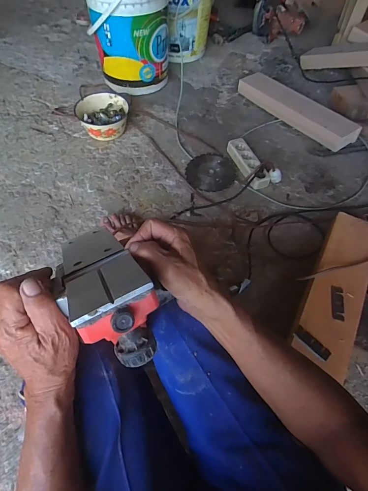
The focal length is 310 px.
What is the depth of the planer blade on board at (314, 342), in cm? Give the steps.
Edge pixels: (296, 329), (328, 358)
Real size ≈ 9.5 cm
Size in pixels = √((328 - 296)² + (358 - 329)²) = 43 px
Depth = focal length × real size / size in pixels = 310 × 9.5 / 43 = 68.5 cm
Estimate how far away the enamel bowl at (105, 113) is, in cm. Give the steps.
Edge pixels: (73, 112), (129, 112)
Real size ≈ 20.0 cm
Size in pixels = 129 - 73 = 56 px
Depth = focal length × real size / size in pixels = 310 × 20.0 / 56 = 110.7 cm
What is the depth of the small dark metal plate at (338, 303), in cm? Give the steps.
Edge pixels: (337, 286), (338, 320)
Real size ≈ 8.1 cm
Size in pixels = √((338 - 337)² + (320 - 286)²) = 34 px
Depth = focal length × real size / size in pixels = 310 × 8.1 / 34 = 73.9 cm
